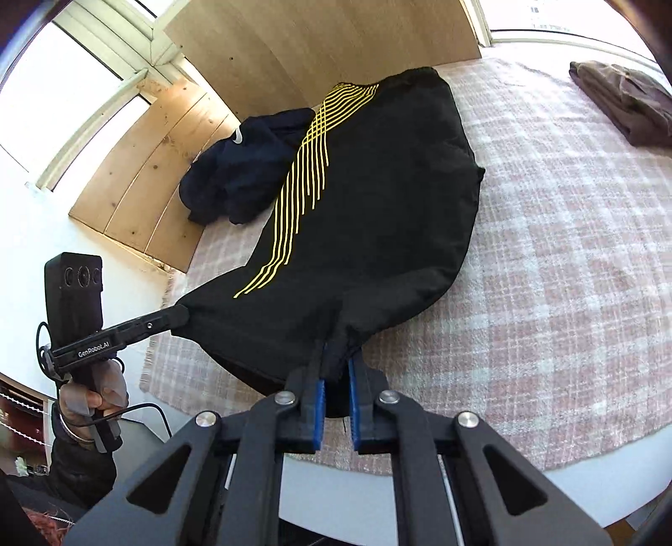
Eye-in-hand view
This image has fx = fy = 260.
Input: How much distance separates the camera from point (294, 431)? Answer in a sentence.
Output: Measured from the camera, point (294, 431) is 68 mm away.
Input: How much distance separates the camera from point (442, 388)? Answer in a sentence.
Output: Measured from the camera, point (442, 388) is 159 mm away.
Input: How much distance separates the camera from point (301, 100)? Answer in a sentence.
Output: Measured from the camera, point (301, 100) is 449 mm away.
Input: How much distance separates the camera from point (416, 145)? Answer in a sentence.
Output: Measured from the camera, point (416, 145) is 240 mm away.
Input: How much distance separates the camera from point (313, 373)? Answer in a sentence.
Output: Measured from the camera, point (313, 373) is 95 mm away.
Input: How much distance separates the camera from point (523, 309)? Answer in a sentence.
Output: Measured from the camera, point (523, 309) is 150 mm away.
